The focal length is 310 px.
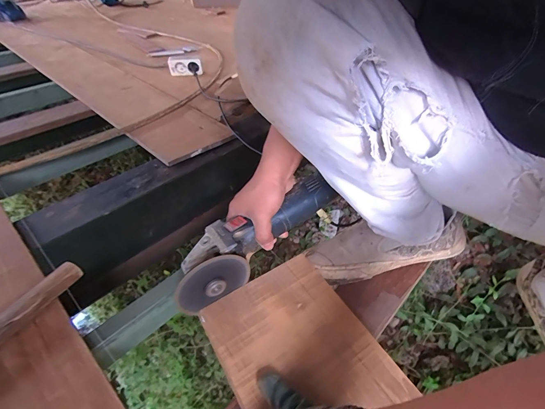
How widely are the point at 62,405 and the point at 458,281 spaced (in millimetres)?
1493

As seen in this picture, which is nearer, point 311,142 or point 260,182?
point 311,142

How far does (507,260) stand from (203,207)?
1409mm

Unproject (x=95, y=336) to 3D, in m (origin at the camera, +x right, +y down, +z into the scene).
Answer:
(-0.237, 0.180, 0.452)

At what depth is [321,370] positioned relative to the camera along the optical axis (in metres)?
0.369

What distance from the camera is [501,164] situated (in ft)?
0.875

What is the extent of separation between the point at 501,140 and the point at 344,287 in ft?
0.996

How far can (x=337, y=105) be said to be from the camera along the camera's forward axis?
9.46 inches

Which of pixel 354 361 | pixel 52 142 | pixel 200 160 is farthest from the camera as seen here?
pixel 52 142

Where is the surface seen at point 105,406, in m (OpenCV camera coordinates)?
(-0.185, 0.228, 0.373)

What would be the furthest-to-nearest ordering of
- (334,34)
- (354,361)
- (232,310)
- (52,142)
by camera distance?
(52,142)
(232,310)
(354,361)
(334,34)

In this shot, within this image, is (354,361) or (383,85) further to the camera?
(354,361)

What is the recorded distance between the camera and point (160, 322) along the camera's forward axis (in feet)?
1.677

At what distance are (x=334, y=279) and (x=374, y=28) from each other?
13.84 inches

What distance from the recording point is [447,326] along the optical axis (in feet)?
3.724

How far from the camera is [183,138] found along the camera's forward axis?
2.596ft

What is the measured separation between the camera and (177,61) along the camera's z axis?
41.55 inches

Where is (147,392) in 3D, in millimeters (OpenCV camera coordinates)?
(-637, 975, 1695)

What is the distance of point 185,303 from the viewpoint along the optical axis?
0.411 meters

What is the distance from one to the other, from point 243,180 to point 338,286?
0.500 metres

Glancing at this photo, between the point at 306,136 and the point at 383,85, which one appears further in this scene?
the point at 306,136

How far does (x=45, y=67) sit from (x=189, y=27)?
2.036ft

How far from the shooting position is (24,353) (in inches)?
16.80
